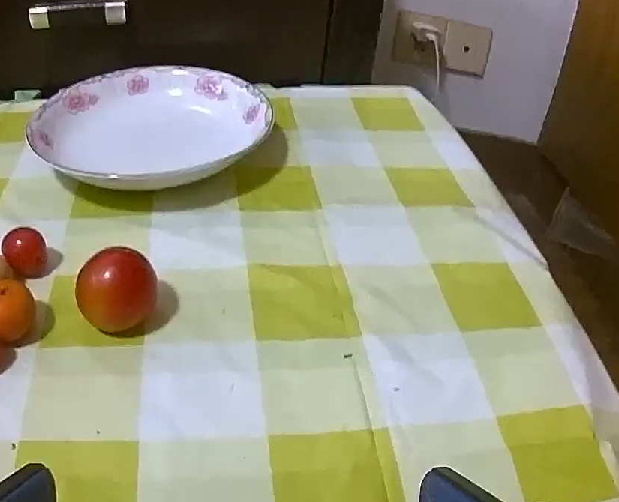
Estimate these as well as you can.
Please tell me the depth of the spot at (557, 118) as seen from the camera.
1. 48.1 cm
2. 375.6 cm
3. 189.3 cm
4. 95.4 cm
4
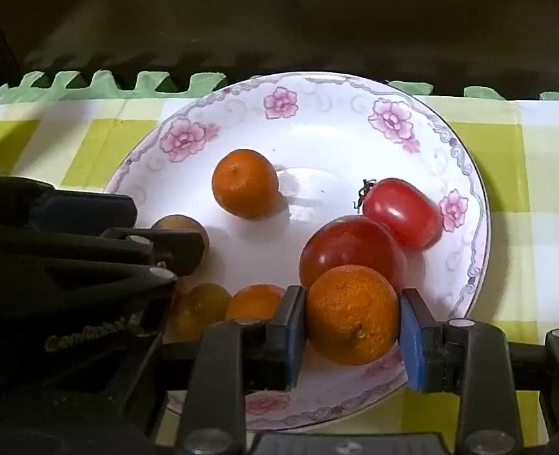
Please tell me the depth of the spot at (124, 268) as seen from the camera.
1. 52.7 cm
2. 12.0 cm
3. 5.7 cm
4. 25.1 cm
2
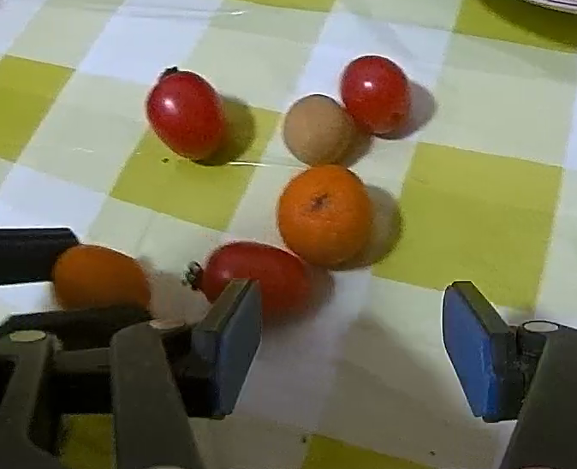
Please tell me the depth of the spot at (418, 297) as seen from the camera.
1. 20.8 cm
2. 13.3 cm
3. 32.6 cm
4. 8.5 cm
1
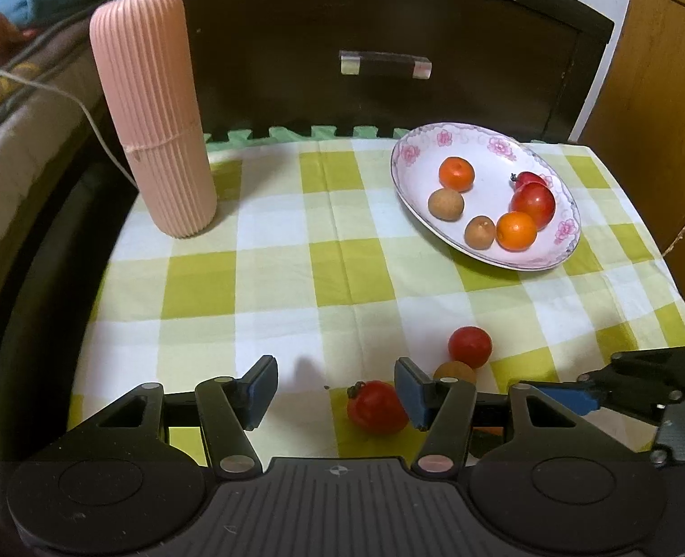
Please tell me the depth of the spot at (158, 42) as seen from the camera.
1. 18.9 cm
2. 8.6 cm
3. 12.7 cm
4. 28.0 cm
3
